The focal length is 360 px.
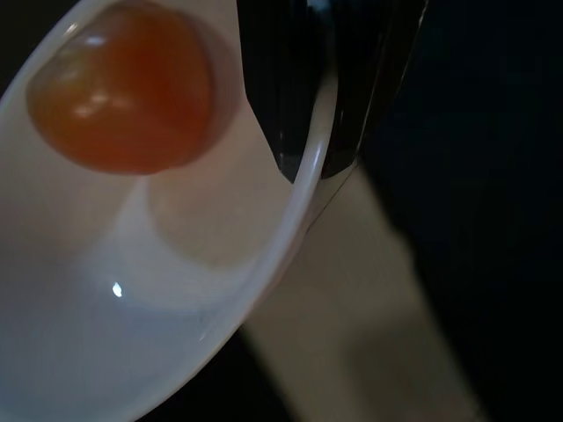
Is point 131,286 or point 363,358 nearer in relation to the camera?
point 131,286

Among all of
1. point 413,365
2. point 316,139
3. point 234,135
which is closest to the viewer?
point 316,139

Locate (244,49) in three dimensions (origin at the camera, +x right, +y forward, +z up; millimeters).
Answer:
(-7, 68, 30)

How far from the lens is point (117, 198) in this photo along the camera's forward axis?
0.170 meters

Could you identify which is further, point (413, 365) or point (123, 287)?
point (413, 365)

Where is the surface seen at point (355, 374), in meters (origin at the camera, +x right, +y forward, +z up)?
(0.192, 0.919, -0.433)

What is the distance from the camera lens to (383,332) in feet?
2.933

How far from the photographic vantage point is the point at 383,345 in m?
0.897

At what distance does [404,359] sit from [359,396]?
6.17 inches

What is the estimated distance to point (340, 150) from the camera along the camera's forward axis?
0.260ft

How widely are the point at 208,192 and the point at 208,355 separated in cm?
7.7

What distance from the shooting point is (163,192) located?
0.157 meters

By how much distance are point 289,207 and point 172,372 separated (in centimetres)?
4.8

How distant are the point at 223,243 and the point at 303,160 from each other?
0.071 metres

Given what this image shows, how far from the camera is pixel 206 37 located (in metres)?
0.132

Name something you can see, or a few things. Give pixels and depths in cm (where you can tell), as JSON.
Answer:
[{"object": "orange round fruit", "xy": [124, 88]}, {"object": "white glossy bowl", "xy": [133, 291], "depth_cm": 14.7}]

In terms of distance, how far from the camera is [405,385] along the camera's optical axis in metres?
0.880

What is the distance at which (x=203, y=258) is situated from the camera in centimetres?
13.9
